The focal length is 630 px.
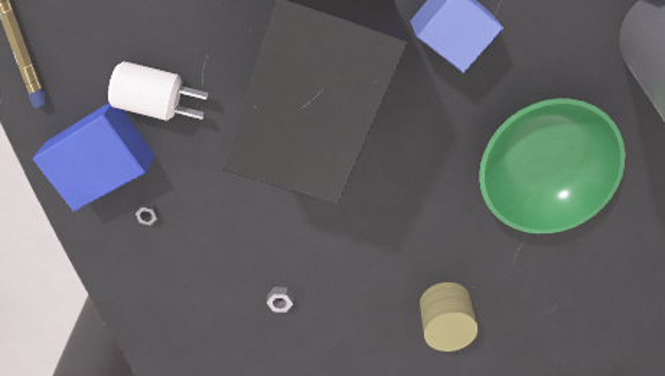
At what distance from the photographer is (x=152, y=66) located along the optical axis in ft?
1.164

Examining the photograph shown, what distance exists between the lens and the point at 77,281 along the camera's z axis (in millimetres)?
1610

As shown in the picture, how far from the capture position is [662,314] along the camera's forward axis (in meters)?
0.452

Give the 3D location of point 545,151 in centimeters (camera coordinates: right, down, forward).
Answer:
(13.2, -2.4, 37.6)

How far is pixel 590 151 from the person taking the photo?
371 millimetres

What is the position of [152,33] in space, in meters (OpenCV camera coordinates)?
(-0.102, -0.089, 0.344)

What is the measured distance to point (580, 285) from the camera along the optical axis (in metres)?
0.436

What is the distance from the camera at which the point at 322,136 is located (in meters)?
0.287

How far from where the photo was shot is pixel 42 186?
39.7 centimetres

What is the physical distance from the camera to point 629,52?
323 mm
